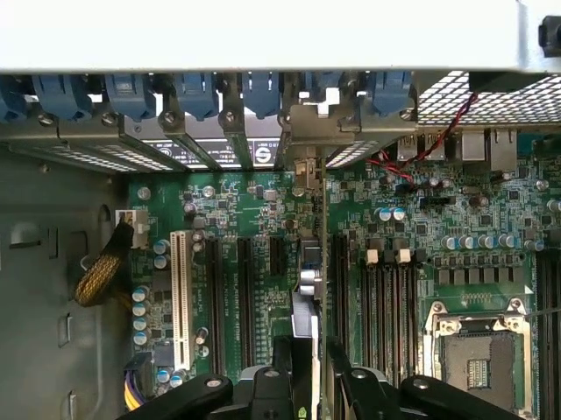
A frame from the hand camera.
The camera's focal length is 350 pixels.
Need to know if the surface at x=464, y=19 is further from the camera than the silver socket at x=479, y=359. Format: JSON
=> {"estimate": false}
